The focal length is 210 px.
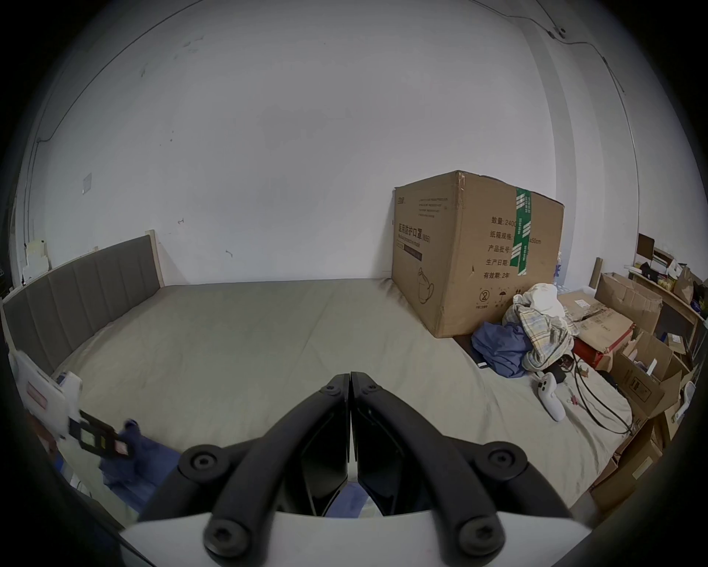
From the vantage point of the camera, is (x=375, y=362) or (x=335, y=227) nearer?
(x=375, y=362)

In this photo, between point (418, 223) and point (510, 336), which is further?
point (418, 223)

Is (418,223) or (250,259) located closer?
(418,223)

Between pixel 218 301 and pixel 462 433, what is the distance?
100.6cm

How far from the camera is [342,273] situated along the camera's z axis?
1.161m

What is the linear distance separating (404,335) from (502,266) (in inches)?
14.96

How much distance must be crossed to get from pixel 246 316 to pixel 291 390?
414 mm

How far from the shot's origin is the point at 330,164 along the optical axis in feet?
3.115

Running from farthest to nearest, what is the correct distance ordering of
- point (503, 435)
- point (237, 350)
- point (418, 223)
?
point (418, 223), point (237, 350), point (503, 435)

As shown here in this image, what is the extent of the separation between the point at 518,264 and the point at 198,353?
103.0 cm

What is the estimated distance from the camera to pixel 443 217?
0.558 meters

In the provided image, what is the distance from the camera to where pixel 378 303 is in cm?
84.2

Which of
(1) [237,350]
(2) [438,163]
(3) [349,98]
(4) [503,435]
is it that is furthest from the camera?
(2) [438,163]

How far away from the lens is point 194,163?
2.746ft

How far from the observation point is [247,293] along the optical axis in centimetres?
93.4

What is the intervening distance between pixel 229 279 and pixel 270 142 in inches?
31.68

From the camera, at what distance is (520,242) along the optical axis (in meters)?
0.521

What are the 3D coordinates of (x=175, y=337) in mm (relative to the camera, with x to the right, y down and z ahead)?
(-620, 186, 540)

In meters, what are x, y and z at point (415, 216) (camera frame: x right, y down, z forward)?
(0.241, -0.265, 0.771)

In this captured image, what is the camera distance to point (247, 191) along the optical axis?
950 mm

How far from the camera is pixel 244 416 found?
1.082ft

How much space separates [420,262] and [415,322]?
0.220 m

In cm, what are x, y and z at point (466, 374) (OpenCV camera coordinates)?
(28.2, 22.6, 44.9)
